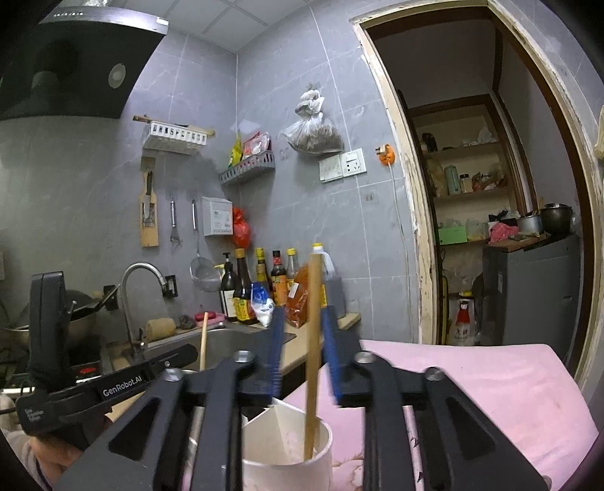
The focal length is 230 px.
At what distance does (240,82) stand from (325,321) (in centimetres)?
143.6

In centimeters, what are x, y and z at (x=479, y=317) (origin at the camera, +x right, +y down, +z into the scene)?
(122.5, 44.2, 118.5)

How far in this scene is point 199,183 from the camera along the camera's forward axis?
0.896 metres

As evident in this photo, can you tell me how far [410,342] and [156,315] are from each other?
877 millimetres

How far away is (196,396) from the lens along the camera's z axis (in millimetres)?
63

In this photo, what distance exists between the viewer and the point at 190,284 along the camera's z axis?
0.830 m

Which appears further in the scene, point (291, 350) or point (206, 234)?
point (206, 234)

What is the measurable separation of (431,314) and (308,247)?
491 mm

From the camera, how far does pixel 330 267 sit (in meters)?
0.729

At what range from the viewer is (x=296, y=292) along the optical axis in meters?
0.735

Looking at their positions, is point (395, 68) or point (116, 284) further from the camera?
point (395, 68)

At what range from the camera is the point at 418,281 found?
2.093 ft

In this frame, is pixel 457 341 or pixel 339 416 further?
pixel 457 341

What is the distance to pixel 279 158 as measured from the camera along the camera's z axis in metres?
0.912

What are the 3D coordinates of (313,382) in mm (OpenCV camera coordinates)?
(6, 60, 96)

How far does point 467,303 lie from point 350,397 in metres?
1.702

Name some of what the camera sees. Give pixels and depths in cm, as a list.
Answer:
- white holder [291, 450]: 14.9 cm

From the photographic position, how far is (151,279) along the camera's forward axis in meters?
0.705
